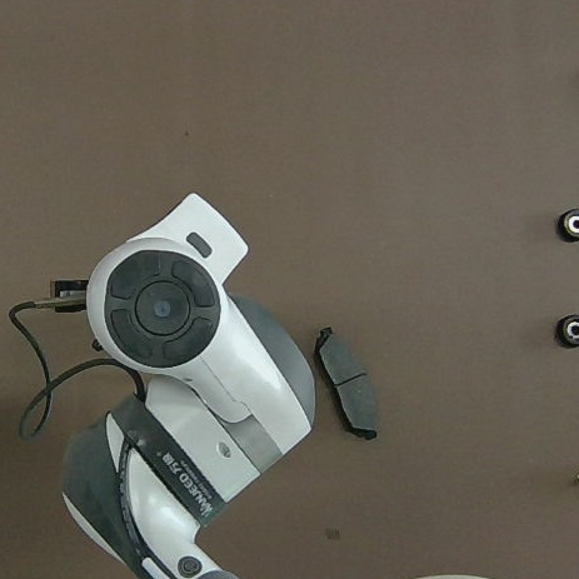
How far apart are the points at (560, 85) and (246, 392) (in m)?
0.597
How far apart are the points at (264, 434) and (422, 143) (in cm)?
47.6
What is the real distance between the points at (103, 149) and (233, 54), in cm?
17.5
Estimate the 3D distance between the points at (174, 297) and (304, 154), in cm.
44.1
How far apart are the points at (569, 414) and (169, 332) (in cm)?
54.6
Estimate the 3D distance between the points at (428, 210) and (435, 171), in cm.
4.2
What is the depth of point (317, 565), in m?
0.848
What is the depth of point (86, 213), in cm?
89.3
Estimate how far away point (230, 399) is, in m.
0.534
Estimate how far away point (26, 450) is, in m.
0.856
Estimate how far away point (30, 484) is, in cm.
85.2
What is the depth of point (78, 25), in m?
0.925
